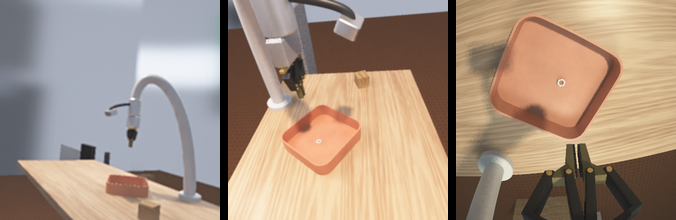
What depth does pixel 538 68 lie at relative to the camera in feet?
1.036

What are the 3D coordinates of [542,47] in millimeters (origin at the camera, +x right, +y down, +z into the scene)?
(-40, -107, 299)

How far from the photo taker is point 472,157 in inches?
16.15

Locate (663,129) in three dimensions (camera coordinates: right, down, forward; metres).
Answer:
(0.230, 0.045, 0.391)

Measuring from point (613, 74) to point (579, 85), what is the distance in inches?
2.54

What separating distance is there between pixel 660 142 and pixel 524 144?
0.328 metres

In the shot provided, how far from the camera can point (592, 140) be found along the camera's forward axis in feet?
1.294

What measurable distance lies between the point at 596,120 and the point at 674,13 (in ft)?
0.888

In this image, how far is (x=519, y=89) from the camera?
1.089 ft

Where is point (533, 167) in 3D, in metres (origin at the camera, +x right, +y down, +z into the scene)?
(-0.079, 0.140, 0.427)

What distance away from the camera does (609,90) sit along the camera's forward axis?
0.297 m

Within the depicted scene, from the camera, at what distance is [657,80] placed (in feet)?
1.103

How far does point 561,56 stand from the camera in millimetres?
308

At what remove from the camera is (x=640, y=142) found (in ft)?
1.329

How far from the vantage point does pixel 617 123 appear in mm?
378

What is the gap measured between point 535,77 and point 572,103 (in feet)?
0.278
